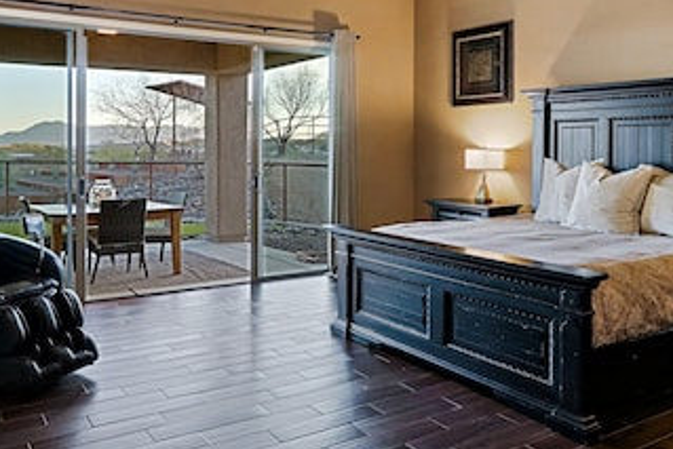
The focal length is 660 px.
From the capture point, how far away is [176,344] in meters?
4.33

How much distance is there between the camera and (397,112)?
6950mm

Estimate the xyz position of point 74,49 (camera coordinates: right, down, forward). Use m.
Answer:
(-2.14, -1.43, 5.16)

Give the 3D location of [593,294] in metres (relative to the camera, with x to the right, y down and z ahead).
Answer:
(1.14, 0.29, 3.00)

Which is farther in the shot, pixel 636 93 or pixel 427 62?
pixel 427 62

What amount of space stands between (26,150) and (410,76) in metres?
3.89

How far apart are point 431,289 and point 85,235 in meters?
3.09

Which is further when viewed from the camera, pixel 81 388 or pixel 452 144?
pixel 452 144

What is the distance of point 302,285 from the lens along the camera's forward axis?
621 centimetres

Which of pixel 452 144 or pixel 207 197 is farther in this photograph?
pixel 207 197

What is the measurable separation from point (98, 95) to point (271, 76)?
1623 millimetres

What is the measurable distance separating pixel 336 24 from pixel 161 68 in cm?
196

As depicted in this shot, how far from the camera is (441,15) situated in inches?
259

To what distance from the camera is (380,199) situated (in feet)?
22.8

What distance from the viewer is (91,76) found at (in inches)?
225

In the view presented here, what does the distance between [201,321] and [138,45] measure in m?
3.30

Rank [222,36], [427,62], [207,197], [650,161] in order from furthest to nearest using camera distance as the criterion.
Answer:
1. [207,197]
2. [427,62]
3. [222,36]
4. [650,161]

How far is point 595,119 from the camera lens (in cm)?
506

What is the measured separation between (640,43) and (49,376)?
457cm

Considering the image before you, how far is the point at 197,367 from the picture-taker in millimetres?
3916

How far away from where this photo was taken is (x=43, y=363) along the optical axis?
3517 millimetres

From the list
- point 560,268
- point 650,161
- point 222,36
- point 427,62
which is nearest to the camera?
point 560,268

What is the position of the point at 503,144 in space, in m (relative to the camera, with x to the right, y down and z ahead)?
(1.55, -0.76, 6.09)
